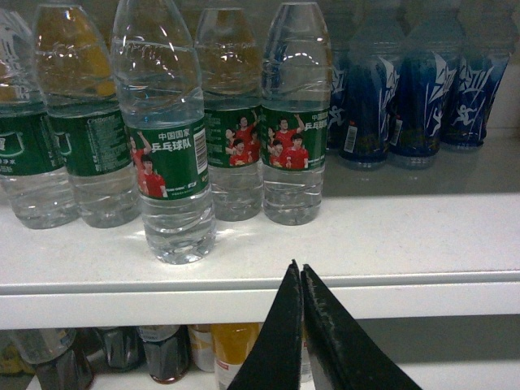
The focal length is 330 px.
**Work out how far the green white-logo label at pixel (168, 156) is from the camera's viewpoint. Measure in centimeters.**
Somewhere near 22.9 cm.

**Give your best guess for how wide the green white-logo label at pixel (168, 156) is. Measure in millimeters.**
Around 52 mm across.

